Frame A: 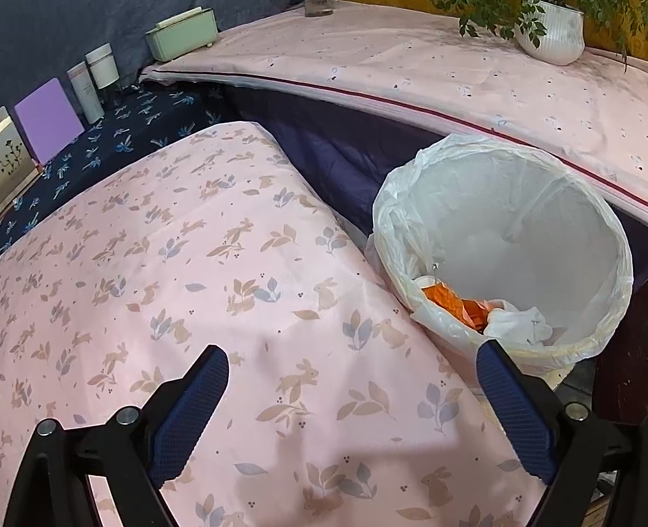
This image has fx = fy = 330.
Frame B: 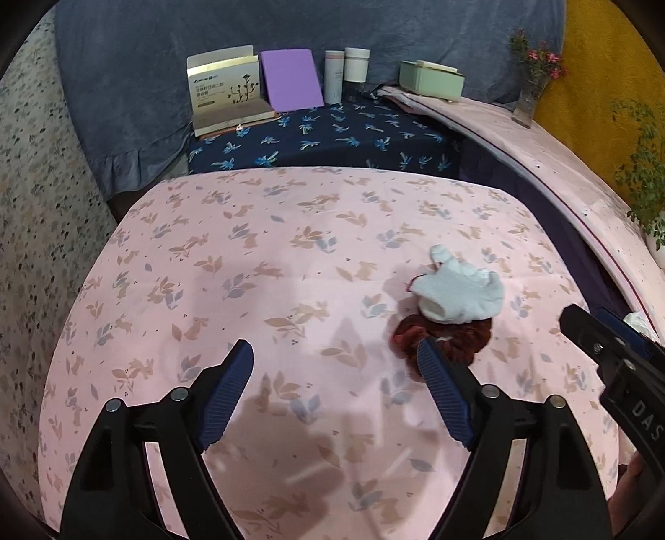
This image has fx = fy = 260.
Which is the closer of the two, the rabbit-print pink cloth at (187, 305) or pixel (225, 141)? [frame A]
The closer one is the rabbit-print pink cloth at (187, 305).
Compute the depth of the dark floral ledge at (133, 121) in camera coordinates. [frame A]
About 65.7 centimeters from the camera.
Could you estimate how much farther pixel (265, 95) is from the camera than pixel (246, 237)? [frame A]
Roughly 41.8 centimeters farther from the camera.
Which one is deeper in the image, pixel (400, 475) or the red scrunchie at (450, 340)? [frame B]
Looks like the red scrunchie at (450, 340).
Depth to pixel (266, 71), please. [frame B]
Approximately 58.1 centimeters.
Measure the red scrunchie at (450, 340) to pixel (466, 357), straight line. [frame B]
It's about 1.9 centimeters.
